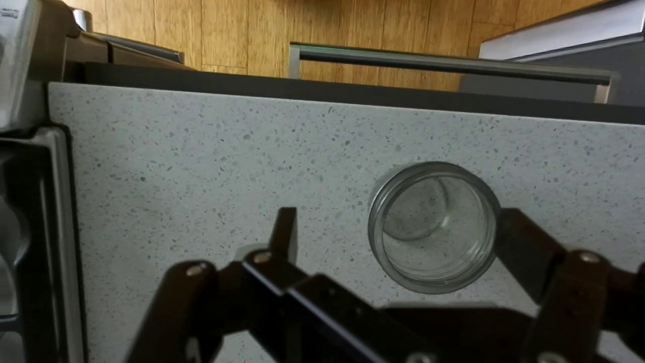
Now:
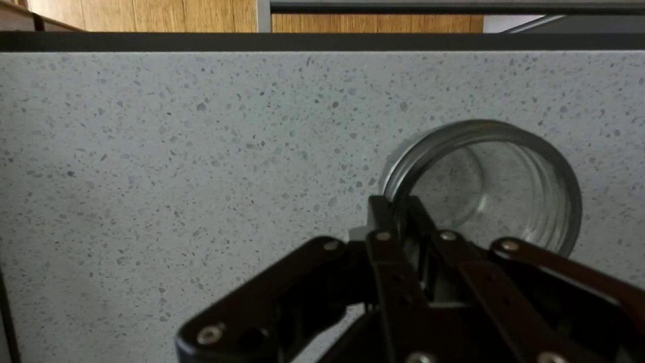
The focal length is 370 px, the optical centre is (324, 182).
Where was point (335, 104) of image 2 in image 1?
[347, 142]
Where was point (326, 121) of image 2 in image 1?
[339, 154]
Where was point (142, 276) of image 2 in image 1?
hidden
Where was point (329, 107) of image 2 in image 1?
[343, 144]
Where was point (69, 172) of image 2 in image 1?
[142, 178]
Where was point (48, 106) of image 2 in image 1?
[132, 127]
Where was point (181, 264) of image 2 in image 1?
[219, 254]
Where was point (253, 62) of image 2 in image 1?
[289, 107]
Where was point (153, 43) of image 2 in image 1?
[210, 82]
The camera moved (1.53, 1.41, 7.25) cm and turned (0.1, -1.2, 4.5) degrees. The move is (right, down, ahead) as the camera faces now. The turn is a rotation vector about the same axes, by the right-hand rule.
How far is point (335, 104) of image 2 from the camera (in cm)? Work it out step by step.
Match in image 1: (347, 142)
Lens distortion: small
Without the rotation = (347, 142) rotated by (-0.1, 1.2, -4.5) degrees = (352, 141)
Parallax in y = 141 - 104 = 37 px
Pixels from centre = 141 - 182 = -41 px
Depth = (focal length · move down - pixels from centre · move ahead) / parallax = (370 · 1.41 - (-41) · 7.25) / 37 = (521.7 - (-297.25)) / 37 = 818.95 / 37 = 22.1 cm
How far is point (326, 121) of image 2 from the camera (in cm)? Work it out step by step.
Match in image 1: (339, 154)
Lens distortion: small
Without the rotation = (339, 154) rotated by (-0.1, 1.2, -4.5) degrees = (345, 153)
Parallax in y = 153 - 121 = 32 px
Pixels from centre = 153 - 182 = -29 px
Depth = (focal length · move down - pixels from centre · move ahead) / parallax = (370 · 1.41 - (-29) · 7.25) / 32 = (521.7 - (-210.25)) / 32 = 731.95 / 32 = 22.9 cm
